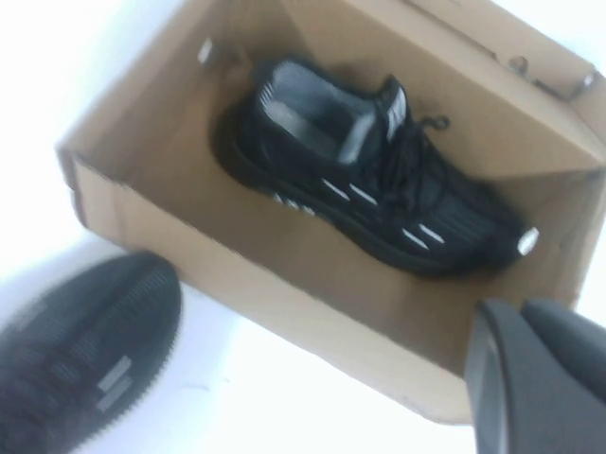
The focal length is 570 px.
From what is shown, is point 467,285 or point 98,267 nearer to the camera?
point 98,267

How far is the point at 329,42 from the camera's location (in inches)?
17.74

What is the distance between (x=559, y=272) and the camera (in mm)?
399

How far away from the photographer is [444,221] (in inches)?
17.48

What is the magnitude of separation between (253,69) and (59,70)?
0.161m

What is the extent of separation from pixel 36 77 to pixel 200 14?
0.488 feet

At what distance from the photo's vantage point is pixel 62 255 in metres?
0.412

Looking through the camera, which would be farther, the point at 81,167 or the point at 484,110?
the point at 484,110

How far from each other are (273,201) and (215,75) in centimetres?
12.6

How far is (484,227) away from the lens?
0.456 meters

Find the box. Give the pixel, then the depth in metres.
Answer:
[285,313], 0.379 metres

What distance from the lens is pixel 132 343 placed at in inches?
14.25

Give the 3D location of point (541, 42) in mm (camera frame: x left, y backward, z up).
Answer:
(-244, -569, 190)

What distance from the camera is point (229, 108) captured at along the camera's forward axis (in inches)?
19.18

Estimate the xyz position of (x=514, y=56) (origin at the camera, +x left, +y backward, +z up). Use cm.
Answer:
(-22.2, -58.0, 17.9)

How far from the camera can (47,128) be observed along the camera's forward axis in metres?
0.438

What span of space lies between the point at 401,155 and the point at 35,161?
270 mm

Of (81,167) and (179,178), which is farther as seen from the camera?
(179,178)
